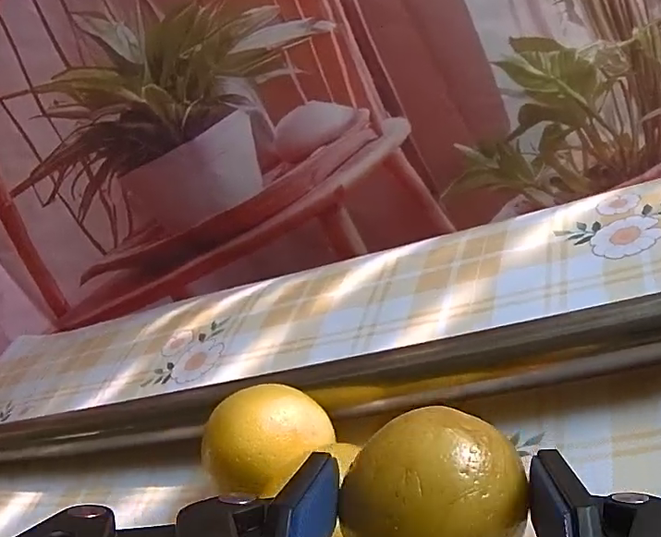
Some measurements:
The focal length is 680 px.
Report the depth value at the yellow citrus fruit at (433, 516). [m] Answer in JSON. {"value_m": 0.117}
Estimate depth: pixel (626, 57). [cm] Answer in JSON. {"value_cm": 73.7}
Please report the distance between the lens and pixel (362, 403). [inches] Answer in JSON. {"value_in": 11.5}
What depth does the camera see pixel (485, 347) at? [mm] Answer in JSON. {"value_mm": 265}
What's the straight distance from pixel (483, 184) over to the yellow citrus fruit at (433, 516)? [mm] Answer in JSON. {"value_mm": 684}
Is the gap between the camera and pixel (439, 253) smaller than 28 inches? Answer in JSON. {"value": true}
